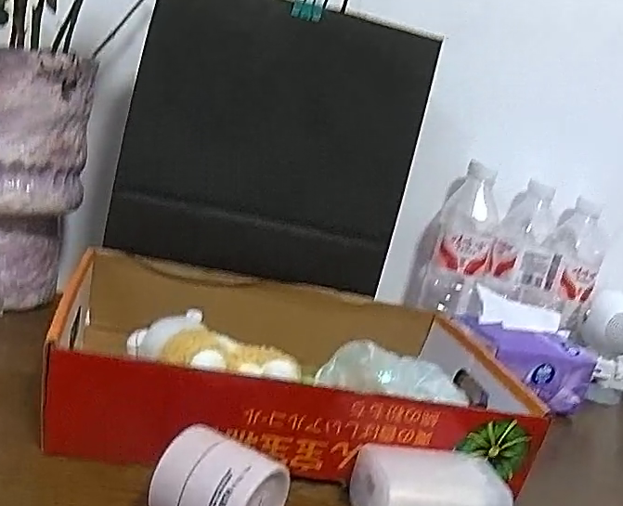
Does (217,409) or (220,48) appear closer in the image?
(217,409)

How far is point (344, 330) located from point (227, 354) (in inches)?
7.69

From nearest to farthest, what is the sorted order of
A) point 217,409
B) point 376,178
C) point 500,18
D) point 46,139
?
point 217,409 < point 46,139 < point 376,178 < point 500,18

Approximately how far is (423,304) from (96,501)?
47.8 centimetres

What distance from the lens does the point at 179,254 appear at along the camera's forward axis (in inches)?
23.82

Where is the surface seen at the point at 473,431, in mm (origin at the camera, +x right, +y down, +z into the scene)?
(105, 112, 427)

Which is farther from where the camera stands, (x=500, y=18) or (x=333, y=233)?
(x=500, y=18)

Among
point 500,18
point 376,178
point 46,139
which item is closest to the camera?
point 46,139

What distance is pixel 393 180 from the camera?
0.62m

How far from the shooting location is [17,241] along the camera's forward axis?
0.59 metres

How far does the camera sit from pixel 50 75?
55.2 cm

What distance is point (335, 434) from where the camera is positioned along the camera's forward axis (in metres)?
0.41

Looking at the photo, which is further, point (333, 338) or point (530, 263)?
point (530, 263)

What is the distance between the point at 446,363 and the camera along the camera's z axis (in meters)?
0.61

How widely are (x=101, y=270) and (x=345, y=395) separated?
276 mm

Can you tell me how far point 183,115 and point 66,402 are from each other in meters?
0.30

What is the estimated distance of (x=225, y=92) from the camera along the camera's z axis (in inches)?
23.12

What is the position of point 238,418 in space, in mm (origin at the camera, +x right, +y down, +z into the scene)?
(-42, 95, 391)

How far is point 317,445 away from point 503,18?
543 millimetres

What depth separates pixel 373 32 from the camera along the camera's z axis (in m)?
0.59

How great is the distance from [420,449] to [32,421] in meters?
0.25

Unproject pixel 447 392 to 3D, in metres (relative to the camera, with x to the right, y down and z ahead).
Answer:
(0.092, 0.091, 0.451)

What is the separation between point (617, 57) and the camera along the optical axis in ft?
2.49
